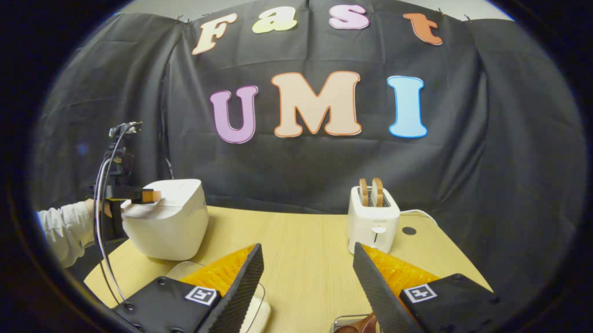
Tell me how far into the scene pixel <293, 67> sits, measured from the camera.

Around 70.3 centimeters.

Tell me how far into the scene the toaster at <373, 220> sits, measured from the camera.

Around 42.0 centimeters.

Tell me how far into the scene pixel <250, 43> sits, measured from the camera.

Around 70.1 centimeters.

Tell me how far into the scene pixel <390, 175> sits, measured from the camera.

Around 71.1 centimeters.

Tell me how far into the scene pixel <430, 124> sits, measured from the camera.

Around 62.5 centimeters.

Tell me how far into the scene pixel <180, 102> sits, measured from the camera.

Around 82.2 centimeters.

